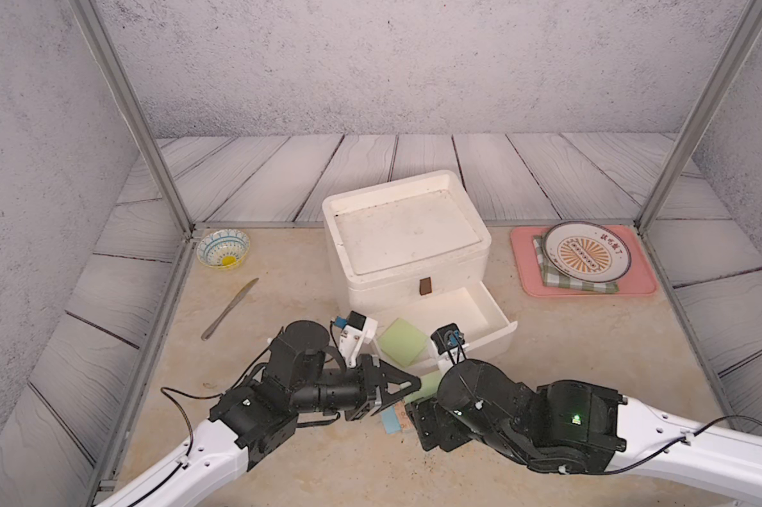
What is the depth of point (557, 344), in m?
1.017
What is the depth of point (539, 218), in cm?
127.1
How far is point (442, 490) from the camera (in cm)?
82.6
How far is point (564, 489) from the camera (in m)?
0.825
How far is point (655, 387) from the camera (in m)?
0.946
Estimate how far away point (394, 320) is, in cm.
94.6
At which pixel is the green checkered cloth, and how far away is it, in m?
(551, 277), 1.104 m
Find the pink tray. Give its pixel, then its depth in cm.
(639, 279), 111.2 cm
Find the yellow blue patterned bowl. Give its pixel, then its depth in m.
(222, 249), 1.170 m
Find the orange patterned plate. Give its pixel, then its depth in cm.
(590, 251), 116.0 cm
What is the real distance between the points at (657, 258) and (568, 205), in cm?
25.9
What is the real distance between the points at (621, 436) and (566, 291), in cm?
66.8
